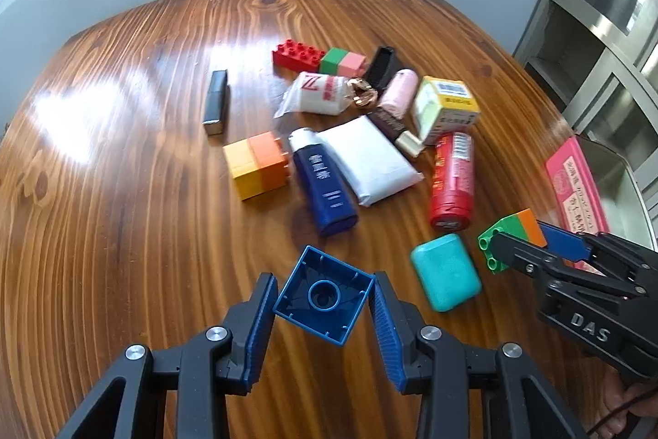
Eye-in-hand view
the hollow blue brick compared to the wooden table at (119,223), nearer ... the hollow blue brick
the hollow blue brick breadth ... 1.3 inches
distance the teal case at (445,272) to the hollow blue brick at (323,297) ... 4.2 inches
